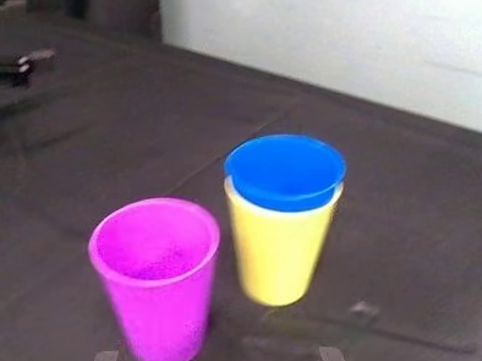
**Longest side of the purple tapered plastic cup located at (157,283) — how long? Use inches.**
Looks like 3.6 in.

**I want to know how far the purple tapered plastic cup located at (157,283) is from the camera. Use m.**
Depth: 0.219 m.

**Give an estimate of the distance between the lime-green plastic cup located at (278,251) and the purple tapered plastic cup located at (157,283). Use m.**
That's roughly 0.083 m.

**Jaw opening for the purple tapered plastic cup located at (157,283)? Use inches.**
Around 2.2 in across.

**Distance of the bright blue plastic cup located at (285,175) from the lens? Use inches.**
Depth: 11.9 in.

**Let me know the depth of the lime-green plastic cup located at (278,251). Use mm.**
Around 270 mm.

